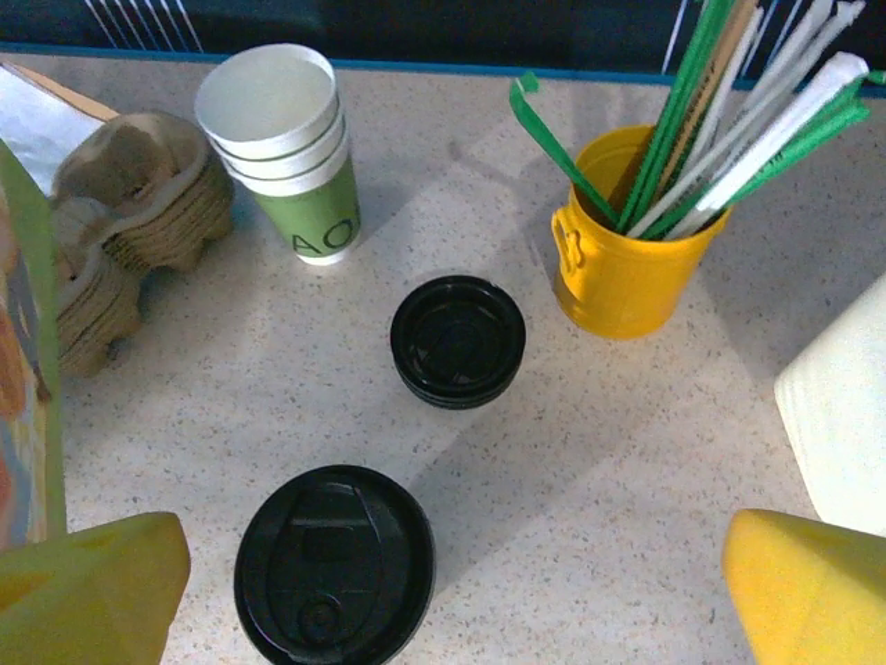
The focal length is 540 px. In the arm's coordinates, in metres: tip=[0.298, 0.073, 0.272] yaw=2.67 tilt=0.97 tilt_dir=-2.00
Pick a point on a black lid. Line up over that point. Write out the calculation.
Black lid: at (334, 574)
Spot straight below the gripper: (480, 610)
Error right in the image ≈ -0.058 m
Error up in the image ≈ 0.008 m
Image right, in the arm's axes = (cos(yaw), sin(yaw)) = (cos(2.67), sin(2.67)) = (-0.891, 0.454)
Image up, in the arm's axes = (-sin(yaw), cos(yaw)) = (-0.454, -0.891)
Move = error right × image right + error up × image up = -0.058 × (-0.891, 0.454) + 0.008 × (-0.454, -0.891) = (0.048, -0.033) m
New position = tip + move = (0.298, 0.073) + (0.048, -0.033) = (0.346, 0.040) m
Length of the move = √(0.048² + (-0.033)²) = 0.058 m
Already lined up (within 0.02 m)? 0.058 ≥ 0.02, so no
